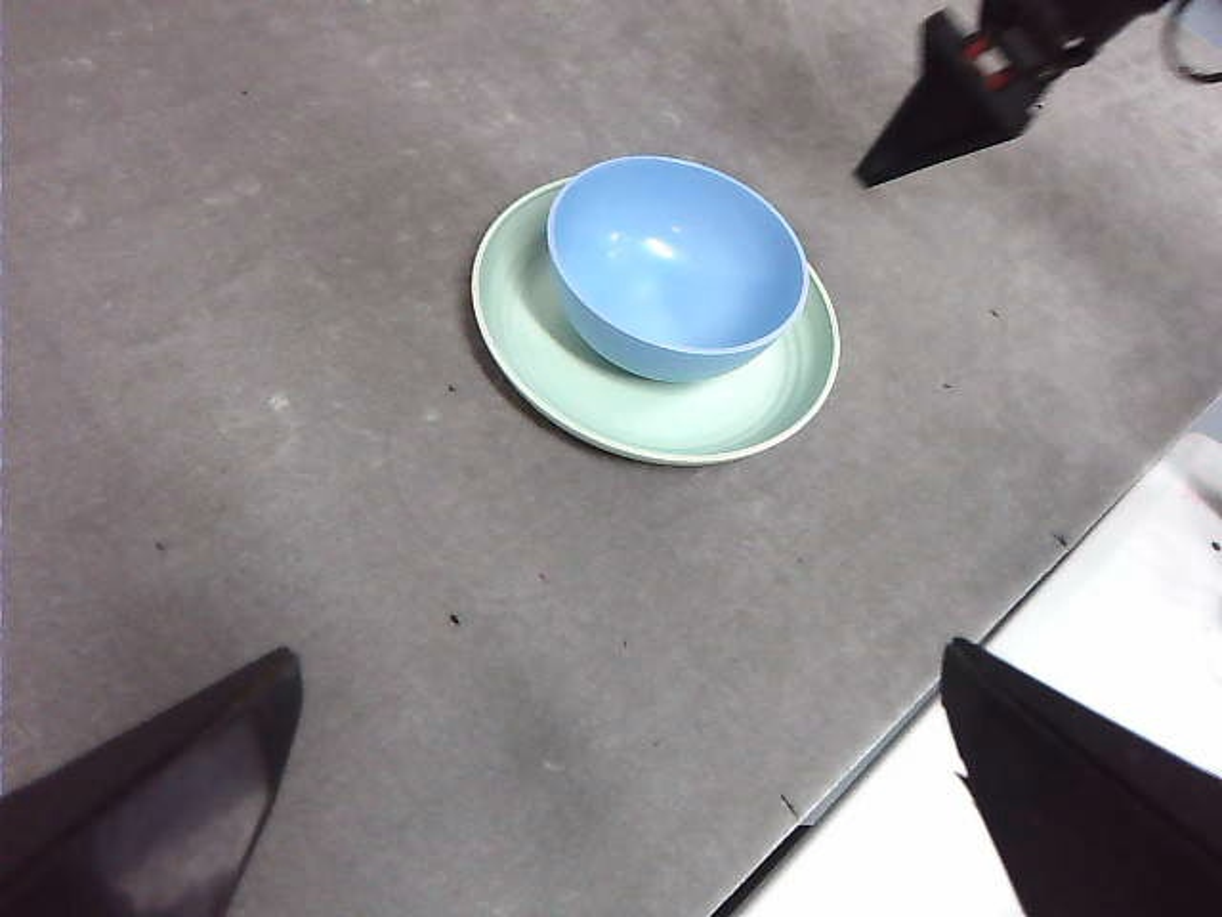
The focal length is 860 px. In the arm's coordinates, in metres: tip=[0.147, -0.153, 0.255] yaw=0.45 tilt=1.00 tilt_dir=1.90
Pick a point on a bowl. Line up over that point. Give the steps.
Bowl: at (671, 270)
Spot straight below the gripper: below the image
Error right in the image ≈ 0.066 m
Error up in the image ≈ 0.331 m
Image right, in the arm's axes = (cos(yaw), sin(yaw)) = (cos(0.45), sin(0.45)) = (0.900, 0.435)
Image up, in the arm's axes = (-sin(yaw), cos(yaw)) = (-0.435, 0.900)
Move = error right × image right + error up × image up = 0.066 × (0.900, 0.435) + 0.331 × (-0.435, 0.900) = (-0.085, 0.327) m
New position = tip + move = (0.147, -0.153) + (-0.085, 0.327) = (0.062, 0.174) m
Length of the move = √((-0.085)² + 0.327²) = 0.338 m
Lined up before the move (within 0.02 m)? 0.338 ≥ 0.02, so no
